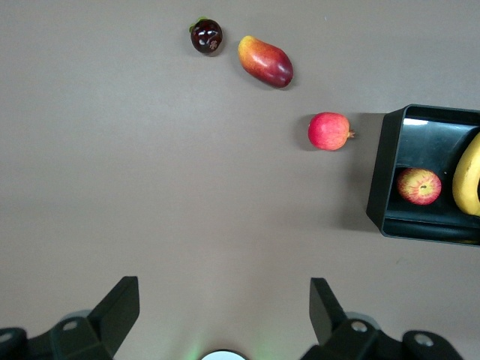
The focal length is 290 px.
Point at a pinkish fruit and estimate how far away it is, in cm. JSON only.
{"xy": [328, 127], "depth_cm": 54.0}
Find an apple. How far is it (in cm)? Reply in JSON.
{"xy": [418, 185], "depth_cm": 55.2}
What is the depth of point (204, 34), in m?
0.541
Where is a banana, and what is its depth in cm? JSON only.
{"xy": [467, 172], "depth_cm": 57.3}
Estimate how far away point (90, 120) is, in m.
0.624
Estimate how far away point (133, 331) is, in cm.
71.7
